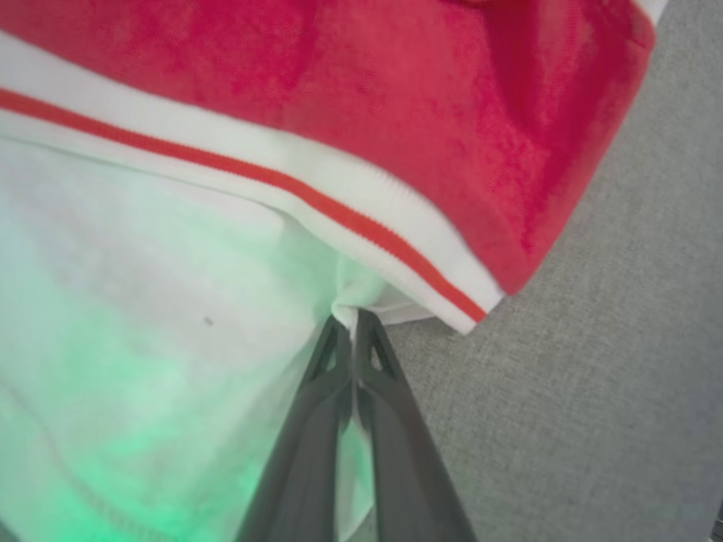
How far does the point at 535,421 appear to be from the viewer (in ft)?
0.333

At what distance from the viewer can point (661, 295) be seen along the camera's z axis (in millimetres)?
115

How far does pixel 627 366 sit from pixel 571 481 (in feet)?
0.128

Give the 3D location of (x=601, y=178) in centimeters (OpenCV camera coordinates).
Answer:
(7.6, -2.9, 11.6)

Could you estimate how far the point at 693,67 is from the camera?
0.130 m

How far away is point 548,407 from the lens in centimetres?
10.3

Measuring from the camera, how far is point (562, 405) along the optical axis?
104mm

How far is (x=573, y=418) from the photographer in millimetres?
105

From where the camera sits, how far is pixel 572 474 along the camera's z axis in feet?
0.340

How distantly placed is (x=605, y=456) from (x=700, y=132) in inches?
4.65

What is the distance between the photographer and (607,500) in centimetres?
10.6

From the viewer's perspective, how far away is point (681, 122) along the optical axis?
0.126 m

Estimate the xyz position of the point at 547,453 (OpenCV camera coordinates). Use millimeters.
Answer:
(53, 52, 102)

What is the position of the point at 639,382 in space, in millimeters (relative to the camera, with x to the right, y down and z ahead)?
(87, 35, 111)

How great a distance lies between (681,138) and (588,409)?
0.327 feet
